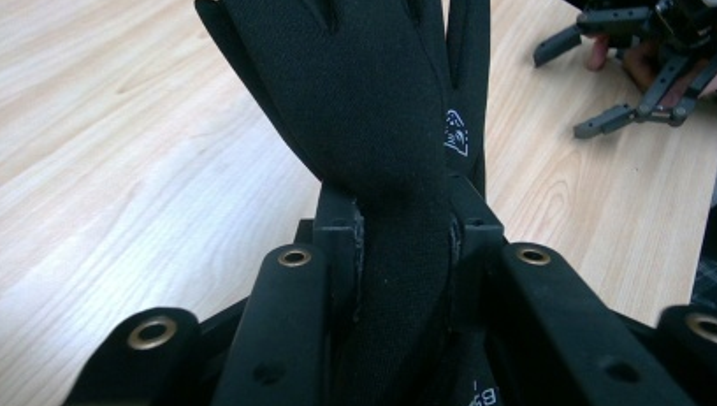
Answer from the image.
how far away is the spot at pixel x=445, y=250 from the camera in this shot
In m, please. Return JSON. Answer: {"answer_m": 0.086}
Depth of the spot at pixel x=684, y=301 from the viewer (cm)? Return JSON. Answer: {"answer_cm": 27.3}
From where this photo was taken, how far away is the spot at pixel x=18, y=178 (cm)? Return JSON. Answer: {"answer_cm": 23.2}
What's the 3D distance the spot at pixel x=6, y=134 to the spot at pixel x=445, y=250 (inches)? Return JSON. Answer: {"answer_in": 11.5}
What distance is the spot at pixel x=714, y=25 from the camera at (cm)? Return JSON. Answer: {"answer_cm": 26.8}
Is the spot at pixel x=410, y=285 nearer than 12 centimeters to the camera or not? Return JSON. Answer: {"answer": true}
